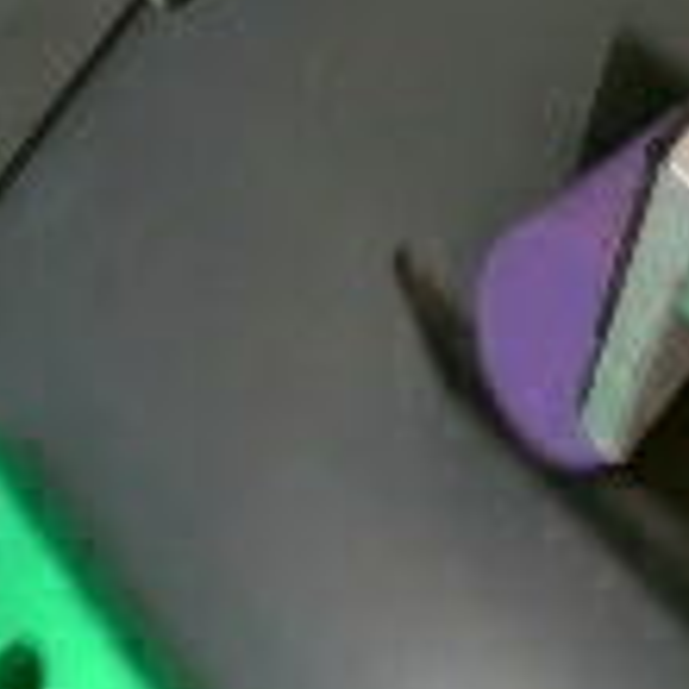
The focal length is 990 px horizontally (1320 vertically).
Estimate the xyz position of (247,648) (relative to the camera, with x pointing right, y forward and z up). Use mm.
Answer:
(-34, 341, -79)

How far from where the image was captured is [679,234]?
0.107 metres

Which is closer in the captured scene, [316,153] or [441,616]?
[441,616]

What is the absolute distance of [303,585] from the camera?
0.342m

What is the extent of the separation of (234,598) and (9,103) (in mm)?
203

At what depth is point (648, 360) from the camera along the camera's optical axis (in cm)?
12.0

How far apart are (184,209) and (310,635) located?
14.8 cm

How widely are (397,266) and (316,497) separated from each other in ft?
0.297

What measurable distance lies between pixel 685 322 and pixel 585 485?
16.4cm

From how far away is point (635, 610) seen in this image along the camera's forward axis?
30.8 cm

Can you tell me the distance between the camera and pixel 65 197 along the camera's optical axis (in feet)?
1.410

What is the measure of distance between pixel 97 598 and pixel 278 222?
13.2 centimetres

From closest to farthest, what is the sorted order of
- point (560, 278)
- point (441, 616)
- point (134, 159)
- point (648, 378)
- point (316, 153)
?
point (648, 378) < point (560, 278) < point (441, 616) < point (316, 153) < point (134, 159)

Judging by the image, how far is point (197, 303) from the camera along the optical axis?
0.392 metres

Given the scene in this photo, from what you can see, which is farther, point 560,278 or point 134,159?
point 134,159

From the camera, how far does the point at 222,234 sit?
398 millimetres

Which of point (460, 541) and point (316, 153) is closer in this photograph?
point (460, 541)

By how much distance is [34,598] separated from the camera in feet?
1.033

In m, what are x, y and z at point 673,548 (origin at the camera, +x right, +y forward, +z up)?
(0.084, 0.251, -0.039)

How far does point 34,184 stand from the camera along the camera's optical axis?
0.437 meters

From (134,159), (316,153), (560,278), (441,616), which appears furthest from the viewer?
(134,159)

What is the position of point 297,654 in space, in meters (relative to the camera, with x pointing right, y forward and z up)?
(-0.016, 0.336, -0.080)

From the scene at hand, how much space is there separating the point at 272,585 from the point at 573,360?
0.143 m
